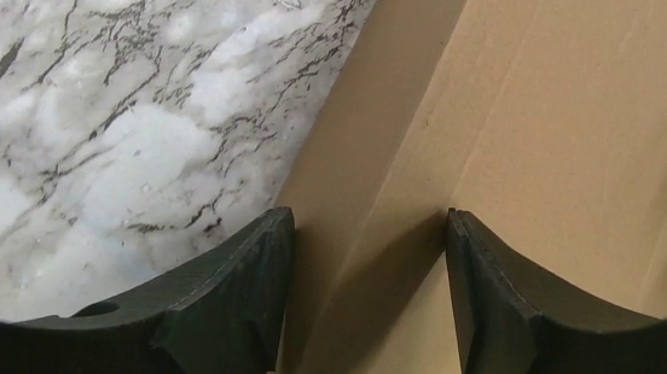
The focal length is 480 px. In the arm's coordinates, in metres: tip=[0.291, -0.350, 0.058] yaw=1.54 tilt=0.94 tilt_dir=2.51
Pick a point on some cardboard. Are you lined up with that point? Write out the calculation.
Cardboard: at (549, 35)
Where the gripper would land if lowered straight down: (369, 221)
Gap right in the image ≈ 0.064 m
Gap up in the image ≈ 0.059 m
Image right, in the arm's axes = (cos(yaw), sin(yaw)) = (cos(1.54), sin(1.54)) = (0.031, 1.000)
Image up, in the arm's axes = (-sin(yaw), cos(yaw)) = (-1.000, 0.031)
Move = gap right · image right + gap up · image up = 0.064 · (0.031, 1.000) + 0.059 · (-1.000, 0.031) = (-0.057, 0.066) m
New position = tip + move = (0.291, -0.350) + (-0.057, 0.066) = (0.234, -0.284) m
Length of the move = √((-0.057)² + 0.066²) = 0.087 m
Lined up (within 0.02 m)? 0.087 ≥ 0.02, so no
